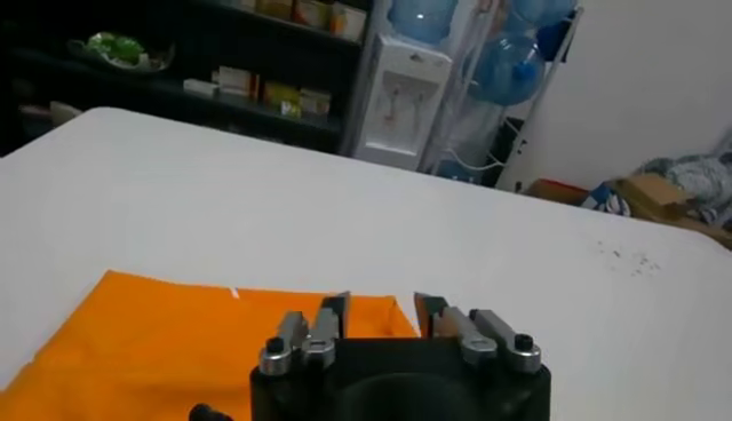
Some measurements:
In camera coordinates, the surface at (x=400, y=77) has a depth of 1517mm.
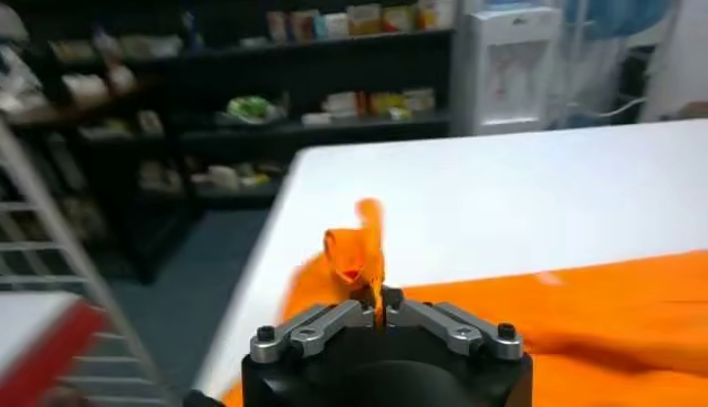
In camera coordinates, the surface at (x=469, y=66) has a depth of 1580mm.
